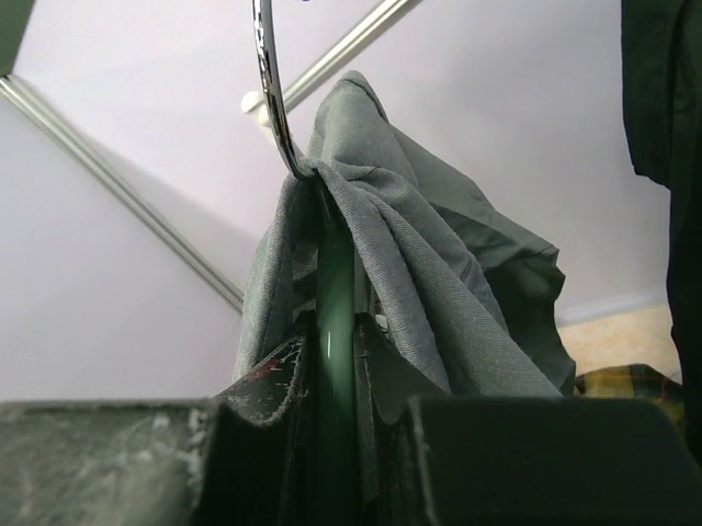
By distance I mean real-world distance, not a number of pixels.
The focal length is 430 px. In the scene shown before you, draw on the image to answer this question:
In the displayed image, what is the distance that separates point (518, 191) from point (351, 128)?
52.7 cm

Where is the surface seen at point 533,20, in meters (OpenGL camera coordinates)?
(0.213, 0.288, -0.496)

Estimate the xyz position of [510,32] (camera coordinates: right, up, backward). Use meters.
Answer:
(0.192, 0.282, -0.511)

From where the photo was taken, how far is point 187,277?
98.0 centimetres

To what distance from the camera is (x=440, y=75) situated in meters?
0.571

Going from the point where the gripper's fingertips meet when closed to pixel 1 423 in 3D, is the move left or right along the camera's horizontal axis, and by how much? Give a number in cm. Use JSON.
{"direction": "left", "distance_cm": 2.3}

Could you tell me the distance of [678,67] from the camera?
20.0 cm

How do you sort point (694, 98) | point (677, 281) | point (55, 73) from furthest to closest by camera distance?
point (55, 73), point (677, 281), point (694, 98)

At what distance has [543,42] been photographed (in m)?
0.505

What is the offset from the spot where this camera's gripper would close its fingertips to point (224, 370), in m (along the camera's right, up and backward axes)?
(-0.284, -0.217, -0.825)

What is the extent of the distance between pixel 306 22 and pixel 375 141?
1.657 feet

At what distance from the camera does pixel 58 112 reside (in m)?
0.862

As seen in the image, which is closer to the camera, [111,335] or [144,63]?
[144,63]

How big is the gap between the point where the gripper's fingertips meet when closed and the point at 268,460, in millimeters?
104

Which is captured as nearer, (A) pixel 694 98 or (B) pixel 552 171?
(A) pixel 694 98

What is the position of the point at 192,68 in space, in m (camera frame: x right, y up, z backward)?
(-0.258, 0.323, -0.694)

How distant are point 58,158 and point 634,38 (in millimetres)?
985

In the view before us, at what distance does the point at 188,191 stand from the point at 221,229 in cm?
10.2

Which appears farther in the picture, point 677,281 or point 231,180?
point 231,180

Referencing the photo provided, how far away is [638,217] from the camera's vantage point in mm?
595

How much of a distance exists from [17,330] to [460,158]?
78.5 centimetres

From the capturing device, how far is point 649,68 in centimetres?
21.7

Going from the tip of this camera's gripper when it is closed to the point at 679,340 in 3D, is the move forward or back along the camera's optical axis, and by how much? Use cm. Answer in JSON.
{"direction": "forward", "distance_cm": 11.0}

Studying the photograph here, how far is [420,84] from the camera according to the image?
589 mm

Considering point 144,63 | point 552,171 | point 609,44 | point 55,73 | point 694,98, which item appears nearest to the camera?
point 694,98

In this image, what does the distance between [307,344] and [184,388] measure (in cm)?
88.5

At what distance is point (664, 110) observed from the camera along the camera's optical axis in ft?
0.713
